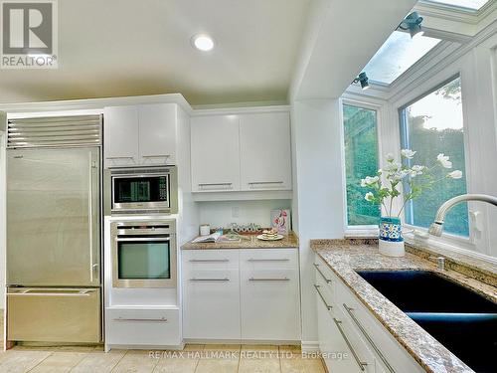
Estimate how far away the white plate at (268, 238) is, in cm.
229.7
